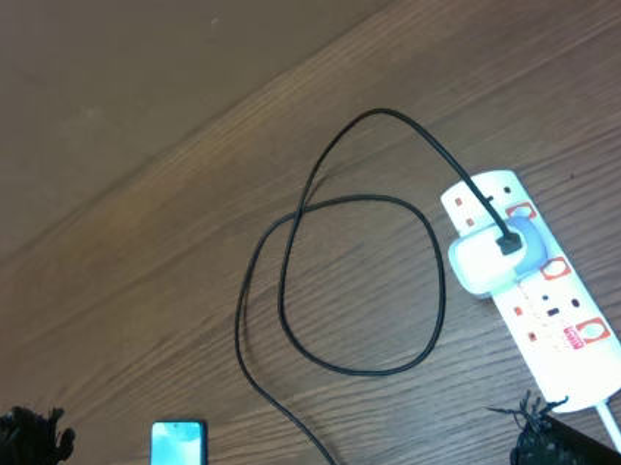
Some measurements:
How far should I advance the hand so its fingertips are level with the white plug block at (568, 345) in inches? Number only. 9.1
In order to align with the white plug block at (568, 345), should the arm translate left or right? right
